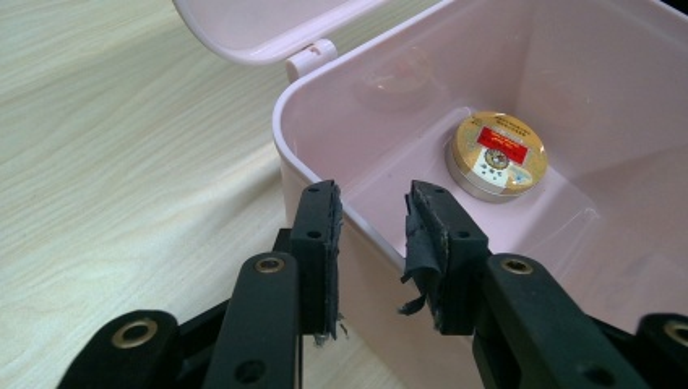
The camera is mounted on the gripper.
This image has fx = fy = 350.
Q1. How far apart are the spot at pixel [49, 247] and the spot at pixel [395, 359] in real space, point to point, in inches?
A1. 8

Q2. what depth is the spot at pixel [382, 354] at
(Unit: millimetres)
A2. 194

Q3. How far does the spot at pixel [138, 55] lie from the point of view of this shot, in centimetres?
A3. 29

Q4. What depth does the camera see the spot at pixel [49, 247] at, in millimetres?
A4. 212

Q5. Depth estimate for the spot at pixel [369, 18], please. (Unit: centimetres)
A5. 36

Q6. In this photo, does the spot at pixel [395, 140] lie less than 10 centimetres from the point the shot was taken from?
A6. No

